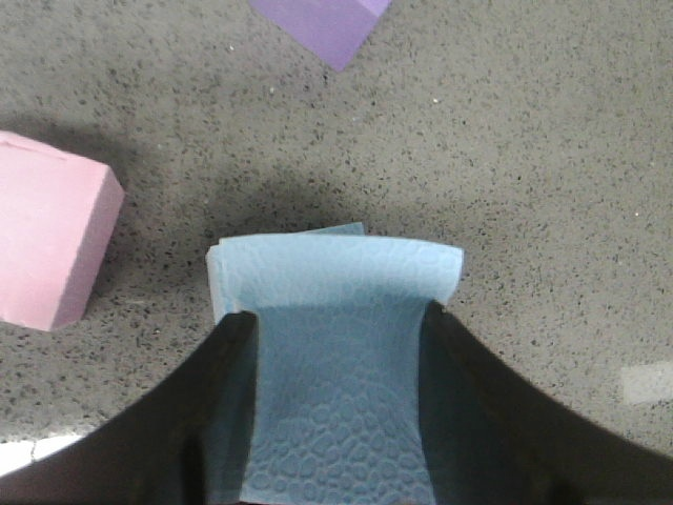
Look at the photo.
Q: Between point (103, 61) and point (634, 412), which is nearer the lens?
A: Point (103, 61) is closest.
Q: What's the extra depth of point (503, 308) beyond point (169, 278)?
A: 4.8 centimetres, approximately.
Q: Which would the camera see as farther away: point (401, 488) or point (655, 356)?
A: Point (655, 356) is the farther one.
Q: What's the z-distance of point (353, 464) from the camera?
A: I'd say 11.8 centimetres.
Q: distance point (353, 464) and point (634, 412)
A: roughly 25.8 centimetres
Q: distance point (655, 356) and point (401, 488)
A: I'd say 26.6 centimetres.
